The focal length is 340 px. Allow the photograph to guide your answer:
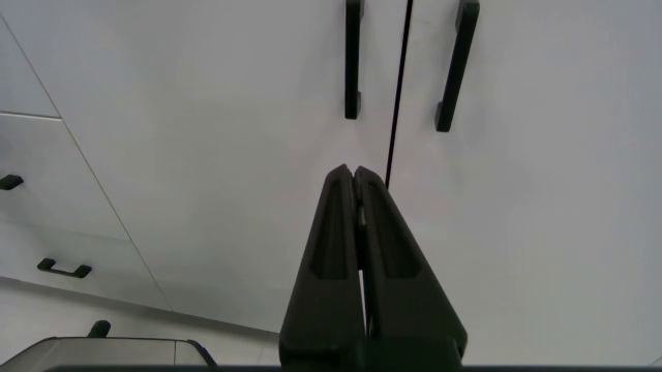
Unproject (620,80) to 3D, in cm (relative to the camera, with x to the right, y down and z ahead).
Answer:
(21.9, -8.2, 25.3)

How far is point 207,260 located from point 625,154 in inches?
20.51

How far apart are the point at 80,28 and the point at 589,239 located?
54.8 centimetres

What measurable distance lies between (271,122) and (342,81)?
0.283 ft

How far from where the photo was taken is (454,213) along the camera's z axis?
365mm

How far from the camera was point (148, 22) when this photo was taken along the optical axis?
11.72 inches

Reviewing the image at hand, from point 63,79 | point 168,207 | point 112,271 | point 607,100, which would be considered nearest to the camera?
point 607,100

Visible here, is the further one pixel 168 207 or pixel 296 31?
pixel 168 207

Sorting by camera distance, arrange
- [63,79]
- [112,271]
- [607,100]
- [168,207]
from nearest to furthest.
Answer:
[607,100], [63,79], [168,207], [112,271]

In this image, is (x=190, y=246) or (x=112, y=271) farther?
(x=112, y=271)

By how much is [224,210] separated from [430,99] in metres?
0.286

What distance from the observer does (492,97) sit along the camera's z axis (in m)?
0.279

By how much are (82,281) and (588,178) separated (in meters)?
0.836

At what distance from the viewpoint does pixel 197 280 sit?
0.567m

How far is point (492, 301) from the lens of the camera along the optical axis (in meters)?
0.445

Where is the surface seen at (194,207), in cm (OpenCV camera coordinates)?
(-17.8, 2.5, 44.7)

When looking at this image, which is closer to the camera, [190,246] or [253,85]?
[253,85]

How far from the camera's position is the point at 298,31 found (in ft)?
0.908

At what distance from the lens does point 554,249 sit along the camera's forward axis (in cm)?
36.8

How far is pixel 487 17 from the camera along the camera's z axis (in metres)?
0.243

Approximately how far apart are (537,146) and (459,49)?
124mm

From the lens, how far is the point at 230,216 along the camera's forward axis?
1.452ft

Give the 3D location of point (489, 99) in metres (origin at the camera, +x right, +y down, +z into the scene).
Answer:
(0.133, -0.074, 0.281)
